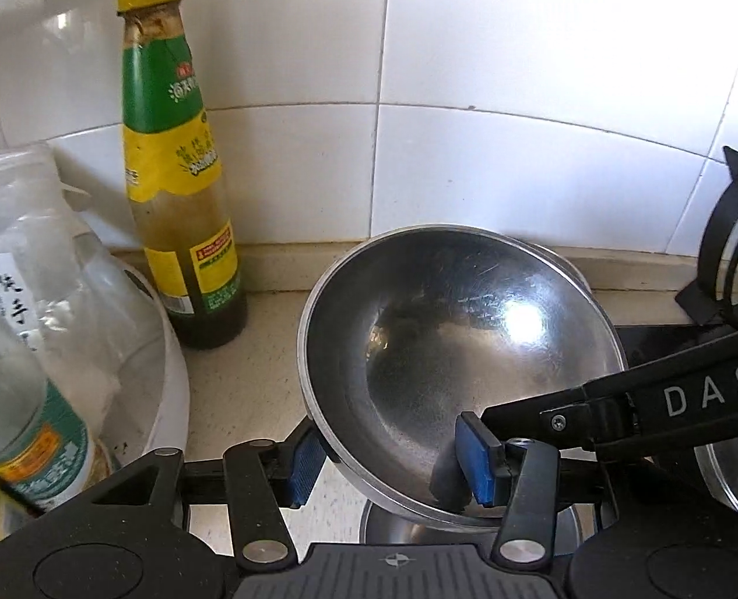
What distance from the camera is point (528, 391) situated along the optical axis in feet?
0.547

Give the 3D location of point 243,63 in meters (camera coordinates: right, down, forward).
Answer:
(-0.090, -0.165, 0.262)

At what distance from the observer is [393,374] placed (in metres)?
0.166

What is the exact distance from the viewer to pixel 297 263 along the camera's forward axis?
37.0 centimetres

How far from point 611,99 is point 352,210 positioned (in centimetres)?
23.9

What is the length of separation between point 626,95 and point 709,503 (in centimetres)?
34.1

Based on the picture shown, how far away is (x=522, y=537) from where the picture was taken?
5.9 centimetres

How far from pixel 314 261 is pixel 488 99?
0.196 m

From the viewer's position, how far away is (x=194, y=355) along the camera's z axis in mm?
330

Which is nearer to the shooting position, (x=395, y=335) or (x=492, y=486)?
(x=492, y=486)

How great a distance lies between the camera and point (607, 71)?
27.0 cm

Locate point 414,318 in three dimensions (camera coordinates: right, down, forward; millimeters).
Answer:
(19, 8, 177)

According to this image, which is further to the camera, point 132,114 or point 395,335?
point 132,114

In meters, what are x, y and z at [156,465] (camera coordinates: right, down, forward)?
(-0.049, 0.037, 0.085)

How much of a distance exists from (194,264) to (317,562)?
0.254m

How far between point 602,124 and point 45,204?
1.268 feet

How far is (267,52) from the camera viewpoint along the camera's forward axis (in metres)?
0.259

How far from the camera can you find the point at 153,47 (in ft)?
0.611

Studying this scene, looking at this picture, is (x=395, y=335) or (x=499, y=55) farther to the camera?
(x=499, y=55)

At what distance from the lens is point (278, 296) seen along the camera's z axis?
1.262 feet

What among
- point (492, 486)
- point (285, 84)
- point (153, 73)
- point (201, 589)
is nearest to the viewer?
point (201, 589)

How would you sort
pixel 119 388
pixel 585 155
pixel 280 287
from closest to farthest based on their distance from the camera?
1. pixel 119 388
2. pixel 585 155
3. pixel 280 287

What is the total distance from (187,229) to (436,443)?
202 mm
